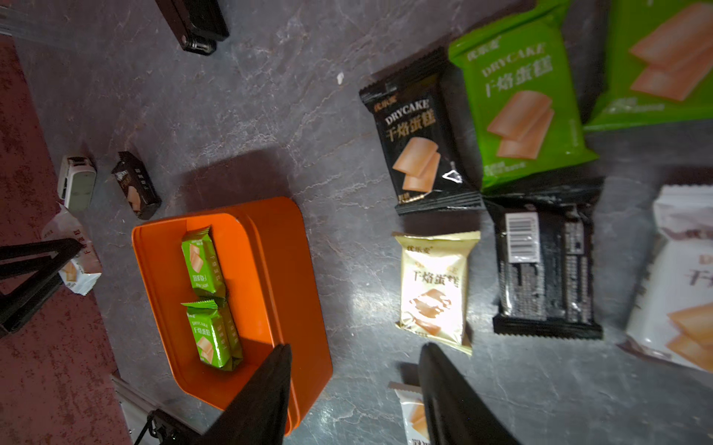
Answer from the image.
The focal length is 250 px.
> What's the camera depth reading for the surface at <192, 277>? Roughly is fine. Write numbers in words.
Thirty centimetres.
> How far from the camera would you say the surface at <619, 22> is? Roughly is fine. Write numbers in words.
Eleven centimetres.
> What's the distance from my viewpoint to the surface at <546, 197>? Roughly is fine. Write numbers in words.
Fourteen centimetres.
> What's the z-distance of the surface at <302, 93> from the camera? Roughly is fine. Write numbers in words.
Twenty centimetres.
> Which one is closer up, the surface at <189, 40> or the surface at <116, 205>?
The surface at <189, 40>.
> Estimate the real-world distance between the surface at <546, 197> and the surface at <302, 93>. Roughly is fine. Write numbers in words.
Eighteen centimetres.
